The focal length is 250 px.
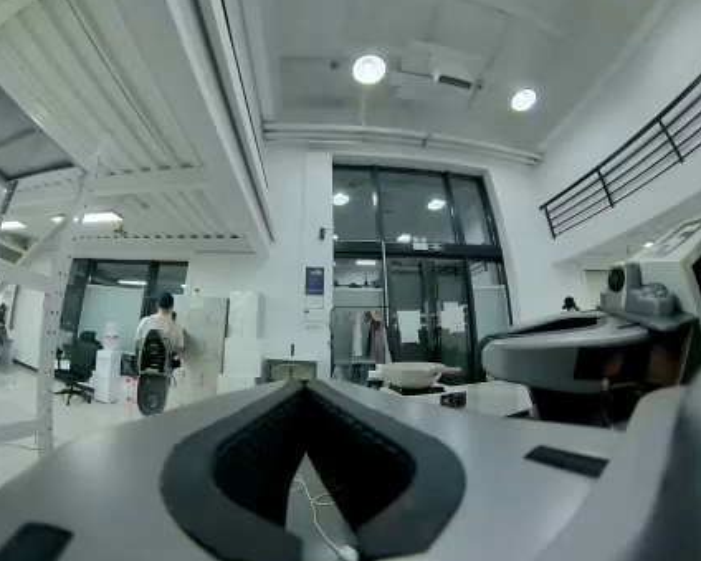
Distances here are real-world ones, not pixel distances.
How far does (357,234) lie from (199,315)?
2875 mm

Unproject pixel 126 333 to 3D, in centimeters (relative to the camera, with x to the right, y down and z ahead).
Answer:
(-362.4, 97.3, 309.0)

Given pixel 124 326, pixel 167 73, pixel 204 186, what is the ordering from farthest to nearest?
pixel 124 326 → pixel 204 186 → pixel 167 73

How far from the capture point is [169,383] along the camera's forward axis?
1981 millimetres

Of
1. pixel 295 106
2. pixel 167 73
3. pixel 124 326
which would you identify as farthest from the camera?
pixel 295 106

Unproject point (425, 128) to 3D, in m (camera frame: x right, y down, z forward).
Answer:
(1.601, -2.986, 4.488)

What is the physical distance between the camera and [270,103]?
337.5cm

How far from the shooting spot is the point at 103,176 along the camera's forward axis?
1668 mm

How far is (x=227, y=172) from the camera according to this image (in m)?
1.703

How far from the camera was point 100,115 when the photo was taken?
1.050 meters

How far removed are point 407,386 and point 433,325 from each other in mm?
3340

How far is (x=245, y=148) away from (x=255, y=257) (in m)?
2.092

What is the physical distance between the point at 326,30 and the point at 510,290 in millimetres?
5452

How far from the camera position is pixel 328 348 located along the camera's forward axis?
3.575 meters

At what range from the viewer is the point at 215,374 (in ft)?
9.154

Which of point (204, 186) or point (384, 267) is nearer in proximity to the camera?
point (204, 186)

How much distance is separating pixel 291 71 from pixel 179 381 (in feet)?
17.415

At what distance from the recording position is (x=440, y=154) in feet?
15.419

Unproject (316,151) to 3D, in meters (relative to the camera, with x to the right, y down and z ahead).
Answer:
(-0.578, -2.422, 4.282)

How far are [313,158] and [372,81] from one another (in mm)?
1680

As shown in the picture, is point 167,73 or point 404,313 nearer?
point 167,73

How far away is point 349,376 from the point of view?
364.6 centimetres

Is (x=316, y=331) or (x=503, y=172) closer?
(x=316, y=331)
